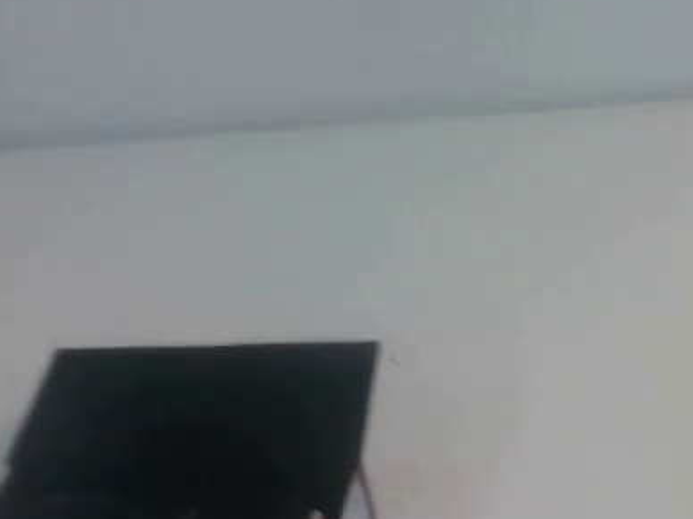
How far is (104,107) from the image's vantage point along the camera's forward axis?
2.131 ft

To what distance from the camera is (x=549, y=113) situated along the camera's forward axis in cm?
63.7

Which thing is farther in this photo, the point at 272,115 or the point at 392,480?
the point at 272,115

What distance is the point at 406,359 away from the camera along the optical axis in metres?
0.482

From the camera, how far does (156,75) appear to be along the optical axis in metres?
0.631

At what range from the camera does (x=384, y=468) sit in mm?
438

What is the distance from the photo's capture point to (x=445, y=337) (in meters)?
0.488

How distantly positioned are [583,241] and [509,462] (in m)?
0.142

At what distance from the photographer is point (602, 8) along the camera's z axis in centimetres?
56.3

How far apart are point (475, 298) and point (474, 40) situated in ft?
0.532

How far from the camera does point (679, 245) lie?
508mm

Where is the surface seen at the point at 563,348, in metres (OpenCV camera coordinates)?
(0.095, 0.039, 0.469)

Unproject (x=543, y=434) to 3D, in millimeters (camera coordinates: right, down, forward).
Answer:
(80, 71, 435)

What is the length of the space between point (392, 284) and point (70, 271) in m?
0.178

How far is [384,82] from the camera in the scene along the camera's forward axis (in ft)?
2.004

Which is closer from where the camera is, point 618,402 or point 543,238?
point 618,402

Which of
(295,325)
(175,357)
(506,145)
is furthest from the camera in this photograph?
(506,145)

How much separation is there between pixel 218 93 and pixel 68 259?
0.425ft

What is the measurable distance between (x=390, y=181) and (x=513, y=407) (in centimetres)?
19.0

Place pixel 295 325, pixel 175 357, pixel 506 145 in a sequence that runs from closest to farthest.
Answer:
pixel 175 357, pixel 295 325, pixel 506 145

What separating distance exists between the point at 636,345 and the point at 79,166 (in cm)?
37.2

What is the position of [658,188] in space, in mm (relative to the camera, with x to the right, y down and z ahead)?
(162, -37, 550)

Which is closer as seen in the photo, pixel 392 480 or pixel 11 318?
pixel 392 480
